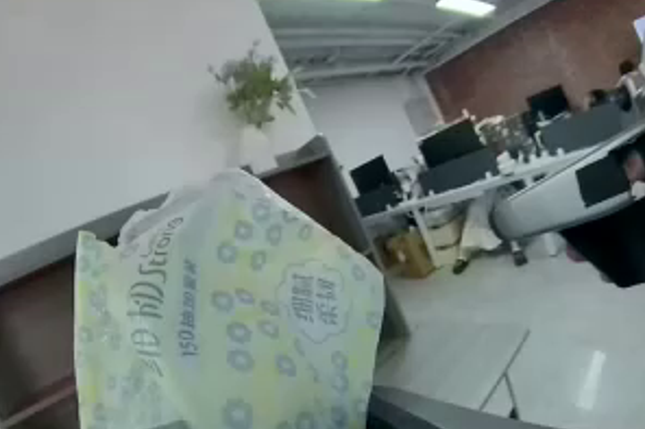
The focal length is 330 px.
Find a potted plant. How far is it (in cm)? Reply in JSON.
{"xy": [258, 90], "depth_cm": 77.7}
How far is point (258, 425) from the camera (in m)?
0.07
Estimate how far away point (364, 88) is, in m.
4.20
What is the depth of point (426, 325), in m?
0.93
